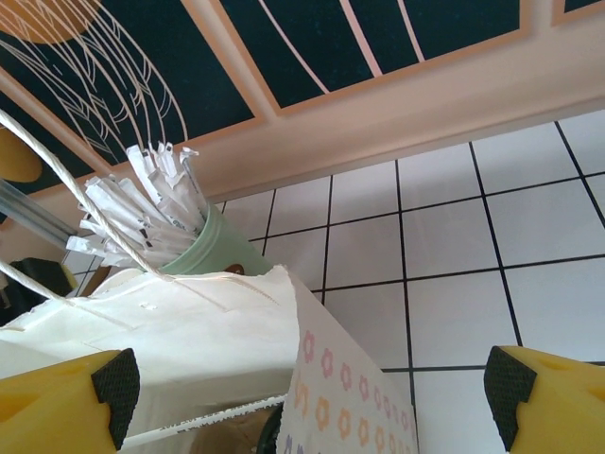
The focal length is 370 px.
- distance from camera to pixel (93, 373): 76 mm
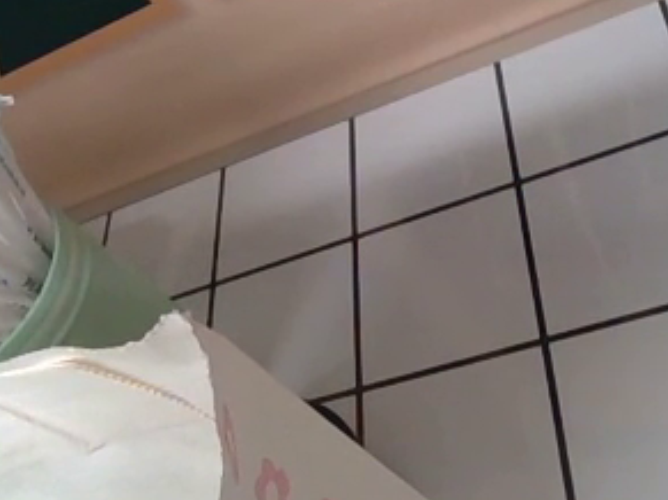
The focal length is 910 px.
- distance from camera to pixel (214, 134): 644 mm
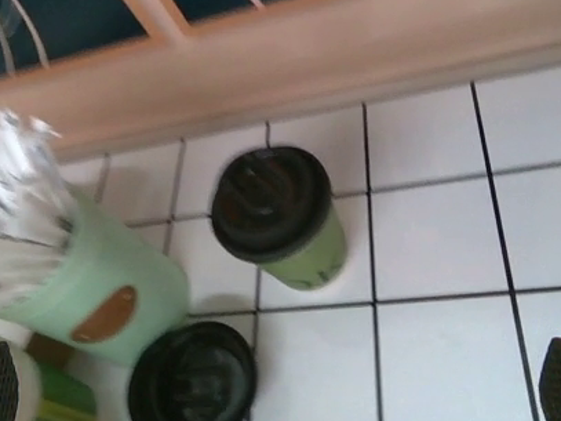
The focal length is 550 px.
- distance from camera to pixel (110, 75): 562 mm
